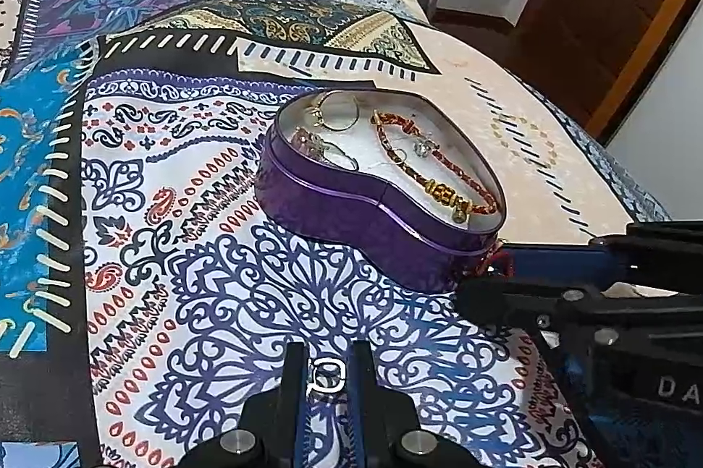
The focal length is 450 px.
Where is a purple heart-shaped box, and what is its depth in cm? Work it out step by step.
Position in the image: (379, 213)
Endpoints: (273, 123), (496, 233)
Span in the image = √((496 - 273)² + (233 - 123)²) = 249 px
Real span ≈ 9.5 cm
Distance = focal length × real span / span in the image = 450 × 9.5 / 249 = 17.2 cm
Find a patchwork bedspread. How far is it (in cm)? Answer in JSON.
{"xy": [38, 275], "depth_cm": 13.9}
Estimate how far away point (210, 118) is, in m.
0.199
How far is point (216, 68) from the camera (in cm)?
22.6
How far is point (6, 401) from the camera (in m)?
0.104
